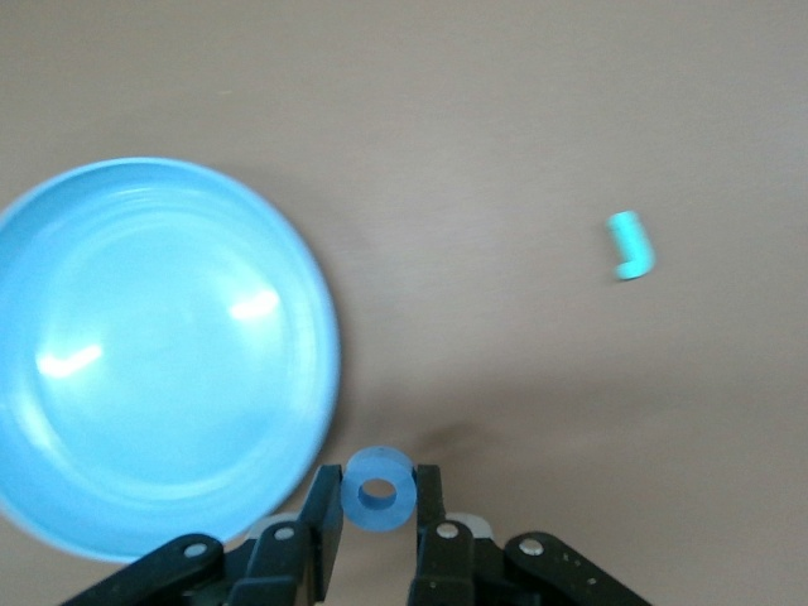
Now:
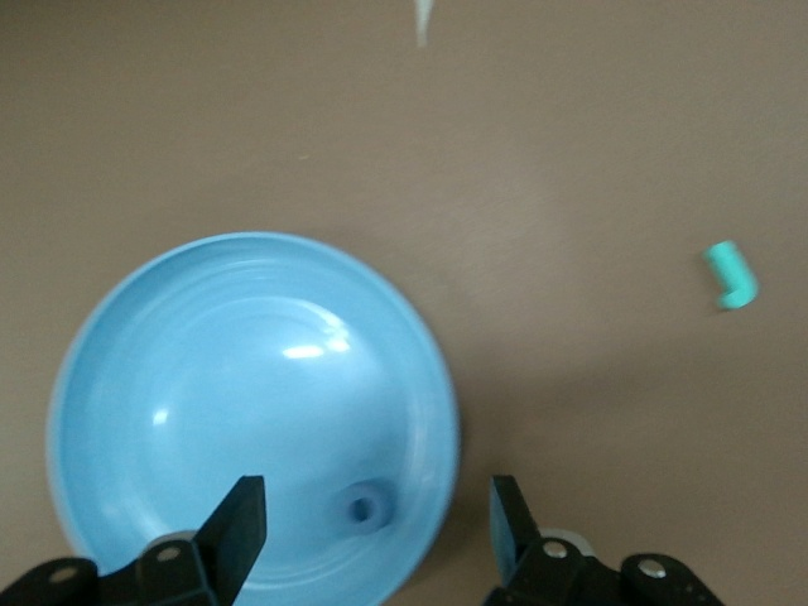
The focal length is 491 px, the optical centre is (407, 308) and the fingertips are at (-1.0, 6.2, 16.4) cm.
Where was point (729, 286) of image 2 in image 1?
[626, 257]
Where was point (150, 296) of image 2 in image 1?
[55, 215]
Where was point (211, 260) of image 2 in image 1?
[120, 184]
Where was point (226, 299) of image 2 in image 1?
[134, 226]
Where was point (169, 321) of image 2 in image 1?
[74, 243]
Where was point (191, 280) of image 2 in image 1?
[98, 203]
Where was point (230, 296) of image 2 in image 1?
[138, 222]
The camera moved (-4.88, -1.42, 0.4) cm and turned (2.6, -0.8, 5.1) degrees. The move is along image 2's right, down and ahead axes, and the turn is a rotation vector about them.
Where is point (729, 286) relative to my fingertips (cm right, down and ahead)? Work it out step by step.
In image 1: (626, 257)
Lens distortion: small
With the camera's turn undone = (626, 257) rotated by (-2.6, 0.8, -5.1) degrees = (629, 260)
Parallax in x = 629 − 729 = -100 px
Pixels from centre = 629 − 407 = 222 px
Depth = (focal length × move right − pixels from centre × move ahead) / parallax = (491 × (-4.88) − 222 × 0.4) / (-100) = (-2396.08 − 88.8) / (-100) = -2484.88 / (-100) = 24.8 cm
Right of the camera ≈ 16.4 cm
Down from the camera ≈ -1.1 cm
Offset = (right, down, depth) − fingertips = (16.4, -1.1, 24.8) − (-1.0, 6.2, 16.4) = (17.4, -7.3, 8.4) cm
Between the fingers? no
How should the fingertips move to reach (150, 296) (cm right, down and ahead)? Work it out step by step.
In image 1: (55, 215)
Lens distortion: small
With the camera's turn undone = (55, 215) rotated by (-2.6, 0.8, -5.1) degrees = (62, 269)
Parallax in x = 62 − 150 = -88 px
Pixels from centre = 62 − 407 = -345 px
Depth = (focal length × move right − pixels from centre × move ahead) / parallax = (491 × (-4.88) − (-345) × 0.4) / (-88) = (-2396.08 − (-138)) / (-88) = -2258.08 / (-88) = 25.7 cm
Right of the camera ≈ -13.6 cm
Down from the camera ≈ -0.7 cm
Offset = (right, down, depth) − fingertips = (-13.6, -0.7, 25.7) − (-1.0, 6.2, 16.4) = (-12.6, -6.9, 9.3) cm
Between the fingers? no
